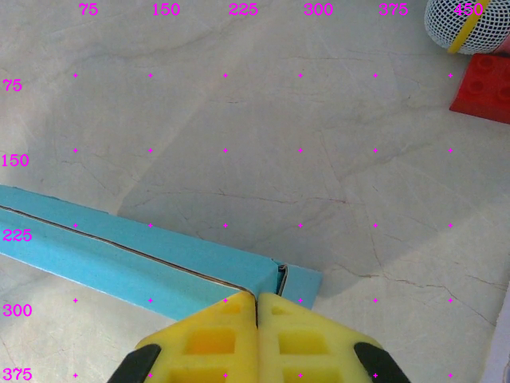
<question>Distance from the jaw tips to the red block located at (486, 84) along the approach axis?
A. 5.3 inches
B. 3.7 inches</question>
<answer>A. 5.3 inches</answer>
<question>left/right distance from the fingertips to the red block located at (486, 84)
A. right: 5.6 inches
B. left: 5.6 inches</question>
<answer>A. right: 5.6 inches</answer>
